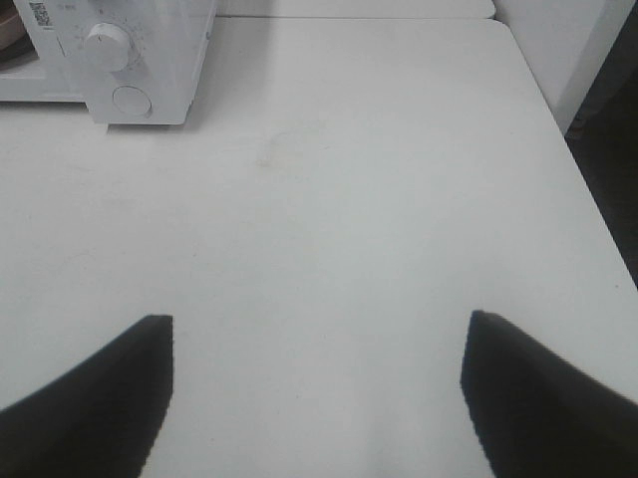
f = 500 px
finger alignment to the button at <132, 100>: 173mm left / 7mm up
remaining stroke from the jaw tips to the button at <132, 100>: 397mm
